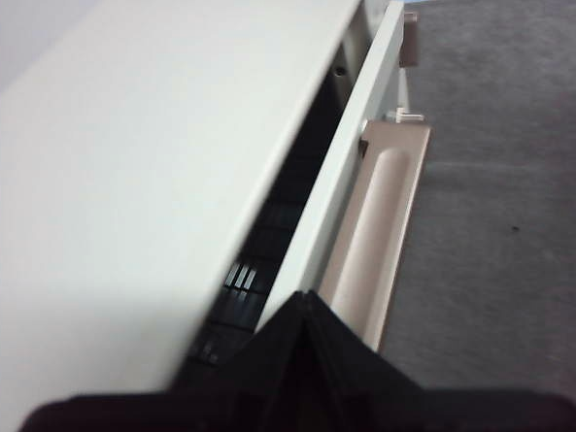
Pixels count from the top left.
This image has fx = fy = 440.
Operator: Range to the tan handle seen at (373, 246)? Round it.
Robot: Around 15 cm.
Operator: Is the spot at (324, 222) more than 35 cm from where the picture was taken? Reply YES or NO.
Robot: NO
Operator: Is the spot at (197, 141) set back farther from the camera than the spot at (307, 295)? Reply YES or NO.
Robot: YES
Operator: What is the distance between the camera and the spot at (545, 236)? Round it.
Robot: Somewhere near 32 cm.
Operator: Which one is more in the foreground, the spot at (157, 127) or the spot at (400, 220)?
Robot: The spot at (400, 220) sits closer.
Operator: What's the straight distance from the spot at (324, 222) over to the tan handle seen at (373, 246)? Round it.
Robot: Roughly 2 cm in a straight line.
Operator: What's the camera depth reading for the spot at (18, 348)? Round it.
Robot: The depth is 15 cm.
